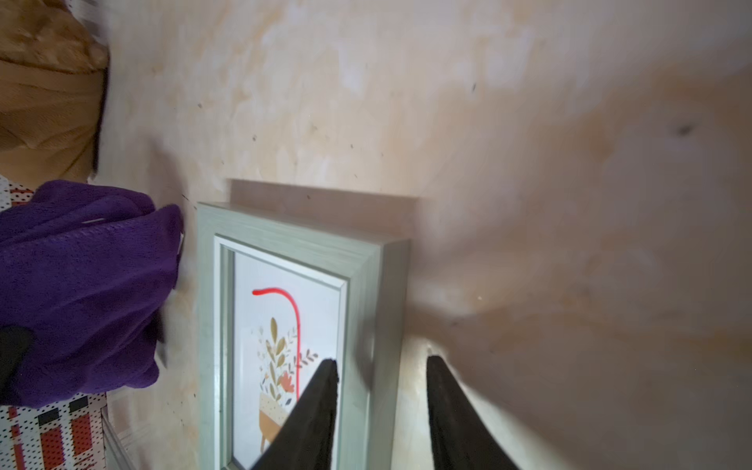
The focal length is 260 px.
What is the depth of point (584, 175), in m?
0.08
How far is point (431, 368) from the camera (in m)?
0.08
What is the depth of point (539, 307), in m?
0.09
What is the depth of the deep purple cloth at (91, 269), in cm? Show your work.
Real size ≈ 16.4 cm
Edges: (91, 185), (91, 393)
Size in the image = 393 - 185 = 208 px
Distance from the camera = focal length · real size / size in the image = 260 · 16.4 / 208 = 20.5 cm
